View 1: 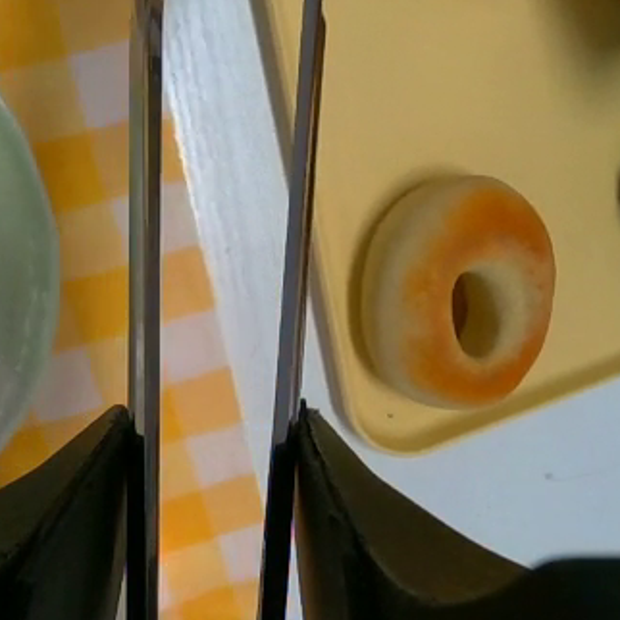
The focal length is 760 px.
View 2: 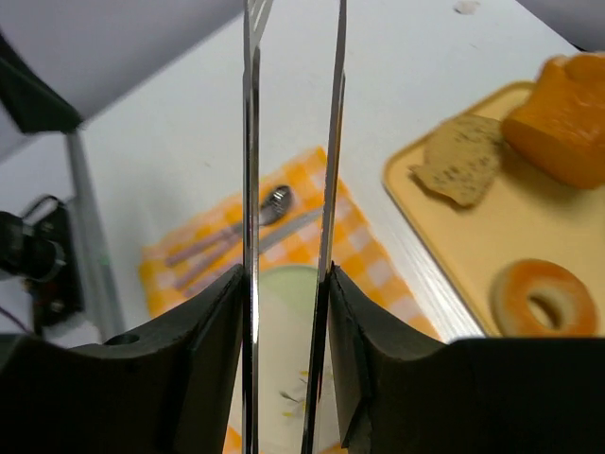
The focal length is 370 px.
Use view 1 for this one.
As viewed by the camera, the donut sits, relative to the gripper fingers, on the right.
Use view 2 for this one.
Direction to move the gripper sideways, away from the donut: left.
